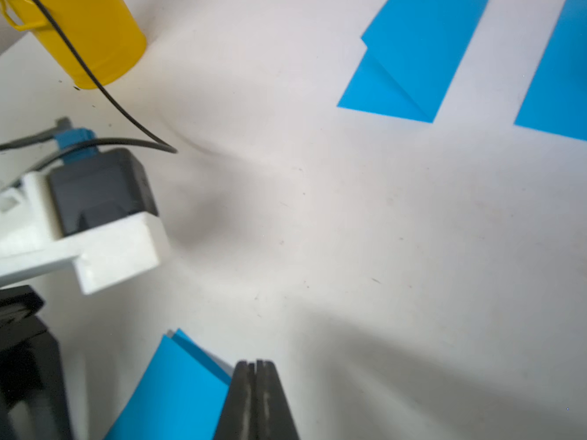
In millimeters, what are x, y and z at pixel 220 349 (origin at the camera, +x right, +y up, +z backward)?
(-35, -58, -139)

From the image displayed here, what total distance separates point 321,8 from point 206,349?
0.881 feet

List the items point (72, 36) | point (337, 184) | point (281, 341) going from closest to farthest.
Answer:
point (281, 341) < point (337, 184) < point (72, 36)

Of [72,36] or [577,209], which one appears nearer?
[577,209]

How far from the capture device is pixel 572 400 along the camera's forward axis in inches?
4.67

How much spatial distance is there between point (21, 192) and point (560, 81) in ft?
0.87

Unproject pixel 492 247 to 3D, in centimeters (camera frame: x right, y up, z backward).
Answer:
(8.5, -1.1, -14.5)

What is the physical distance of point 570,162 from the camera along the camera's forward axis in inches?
6.20

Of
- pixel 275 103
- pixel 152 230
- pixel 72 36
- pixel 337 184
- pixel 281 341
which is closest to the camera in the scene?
pixel 152 230

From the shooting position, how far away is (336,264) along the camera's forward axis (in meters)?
0.15

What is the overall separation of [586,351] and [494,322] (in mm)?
27

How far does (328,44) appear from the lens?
0.23 m

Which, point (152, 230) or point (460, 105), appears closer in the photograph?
point (152, 230)

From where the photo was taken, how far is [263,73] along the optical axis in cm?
23.2

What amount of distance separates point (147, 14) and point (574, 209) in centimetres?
42.3

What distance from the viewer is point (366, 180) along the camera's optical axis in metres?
0.17

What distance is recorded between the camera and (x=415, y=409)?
12.1 centimetres

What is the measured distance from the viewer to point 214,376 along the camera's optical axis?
0.440 feet

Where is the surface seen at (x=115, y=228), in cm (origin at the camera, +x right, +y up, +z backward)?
(-6.4, -0.3, -9.8)

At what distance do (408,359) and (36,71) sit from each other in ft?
1.58

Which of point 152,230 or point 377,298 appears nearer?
point 152,230

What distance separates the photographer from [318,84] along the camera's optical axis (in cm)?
21.4

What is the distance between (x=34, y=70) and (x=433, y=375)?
49.4 cm
